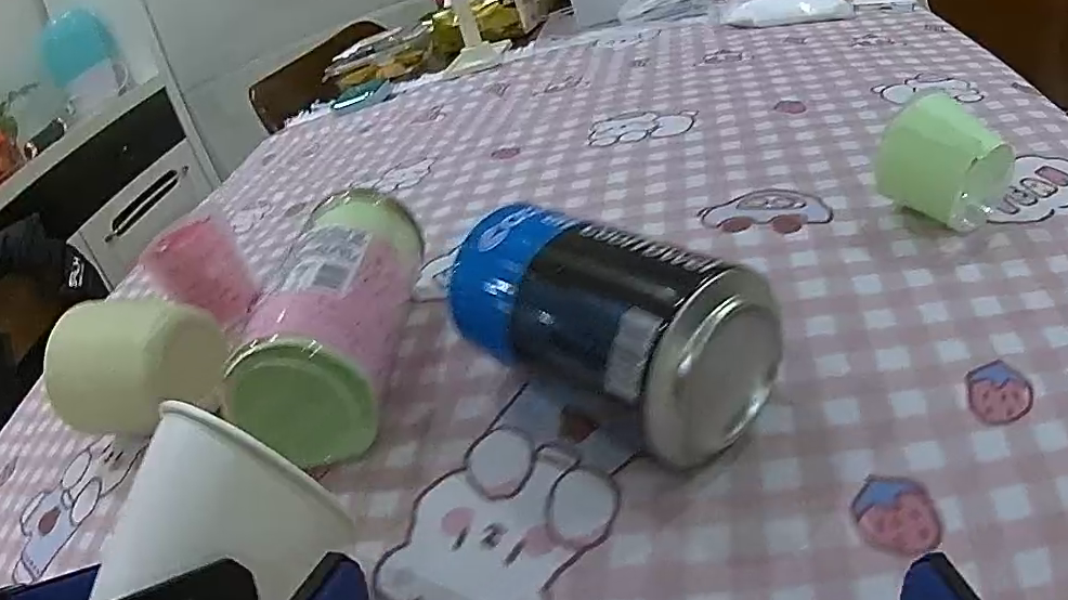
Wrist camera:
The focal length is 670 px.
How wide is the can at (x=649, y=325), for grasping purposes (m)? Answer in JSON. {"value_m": 0.052}
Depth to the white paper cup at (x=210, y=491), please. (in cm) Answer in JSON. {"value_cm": 14.6}
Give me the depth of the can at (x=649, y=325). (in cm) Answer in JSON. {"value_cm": 18.4}
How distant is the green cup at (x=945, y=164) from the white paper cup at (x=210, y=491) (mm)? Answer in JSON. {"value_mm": 298}
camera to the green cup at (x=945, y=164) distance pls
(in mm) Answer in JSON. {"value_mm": 262}
